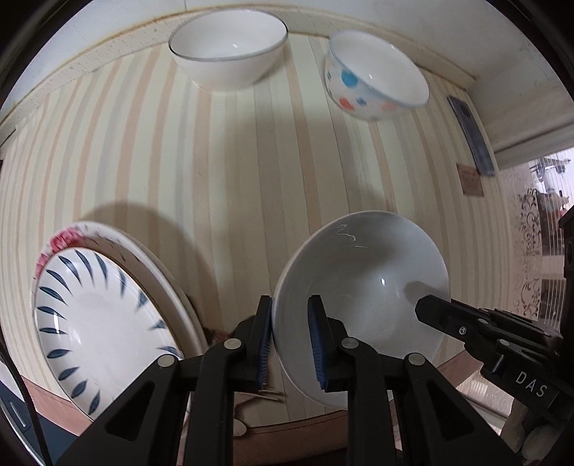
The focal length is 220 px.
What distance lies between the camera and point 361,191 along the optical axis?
19.8 centimetres

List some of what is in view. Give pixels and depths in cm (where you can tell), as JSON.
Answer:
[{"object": "small brown card", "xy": [471, 183], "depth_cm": 23.7}, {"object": "larger pink-flowered plate", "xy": [118, 240], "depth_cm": 12.1}, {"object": "blue-leaf plate", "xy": [97, 323]}, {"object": "plain white bowl", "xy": [230, 47]}, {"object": "dark phone", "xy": [472, 136]}, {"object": "dotted bowl", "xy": [373, 82], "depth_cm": 13.9}]

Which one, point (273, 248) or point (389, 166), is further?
point (389, 166)

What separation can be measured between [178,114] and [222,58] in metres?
0.075

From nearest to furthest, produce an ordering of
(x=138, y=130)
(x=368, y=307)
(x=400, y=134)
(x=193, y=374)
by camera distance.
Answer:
(x=193, y=374) → (x=368, y=307) → (x=138, y=130) → (x=400, y=134)

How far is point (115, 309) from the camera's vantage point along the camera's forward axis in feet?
0.454

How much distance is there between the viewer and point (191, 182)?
0.171m

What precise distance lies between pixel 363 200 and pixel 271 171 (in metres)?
0.090

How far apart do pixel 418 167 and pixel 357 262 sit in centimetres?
16.7

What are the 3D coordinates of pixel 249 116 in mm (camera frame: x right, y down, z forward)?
(-37, -120, 184)

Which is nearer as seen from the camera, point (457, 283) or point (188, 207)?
point (188, 207)

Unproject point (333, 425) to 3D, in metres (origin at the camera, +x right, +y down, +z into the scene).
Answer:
(0.051, 0.206, 0.177)

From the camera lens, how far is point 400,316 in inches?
5.19

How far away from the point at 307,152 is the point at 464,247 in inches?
9.44

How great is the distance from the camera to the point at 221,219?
0.570 ft

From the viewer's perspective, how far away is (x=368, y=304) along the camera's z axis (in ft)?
0.465

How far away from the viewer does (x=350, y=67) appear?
138 mm

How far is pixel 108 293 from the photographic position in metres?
0.135
